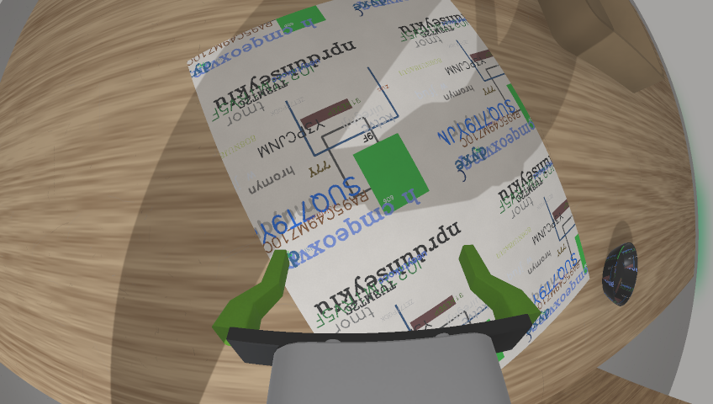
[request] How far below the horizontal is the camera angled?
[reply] around 80 degrees
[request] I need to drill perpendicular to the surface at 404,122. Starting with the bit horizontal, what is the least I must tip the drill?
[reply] around 90 degrees
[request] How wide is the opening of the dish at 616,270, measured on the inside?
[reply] around 6 centimeters
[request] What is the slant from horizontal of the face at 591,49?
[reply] around 90 degrees
